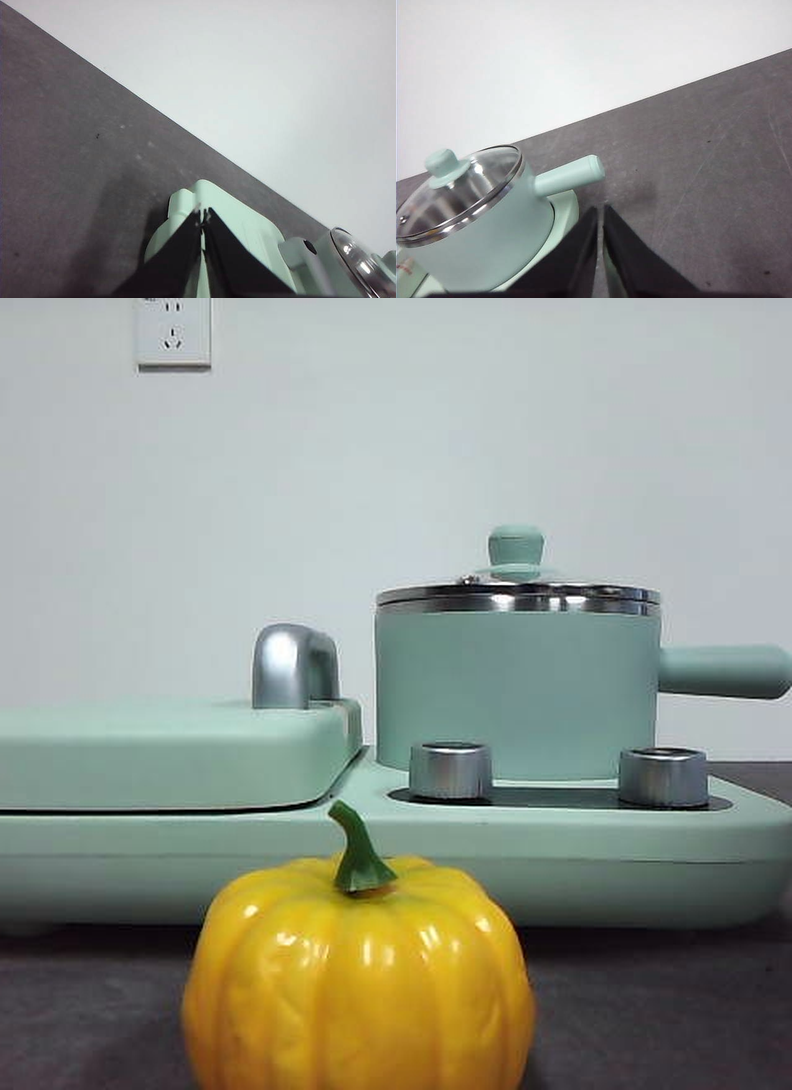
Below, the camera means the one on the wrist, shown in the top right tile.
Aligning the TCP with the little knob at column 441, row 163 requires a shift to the left.
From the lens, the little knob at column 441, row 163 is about 29.4 centimetres away.
